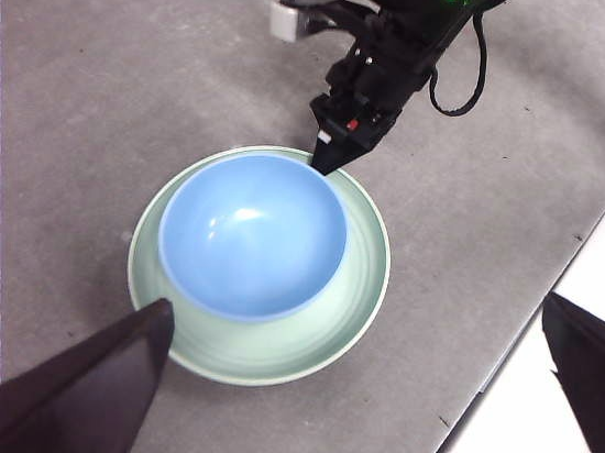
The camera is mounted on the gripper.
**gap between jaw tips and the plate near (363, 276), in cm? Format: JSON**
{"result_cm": 28.1}

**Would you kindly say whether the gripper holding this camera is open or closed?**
The gripper is open.

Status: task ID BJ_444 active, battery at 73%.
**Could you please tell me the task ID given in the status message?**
It is BJ_444.

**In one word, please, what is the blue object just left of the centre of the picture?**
Bowl

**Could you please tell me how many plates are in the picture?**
There is one plate in the picture.

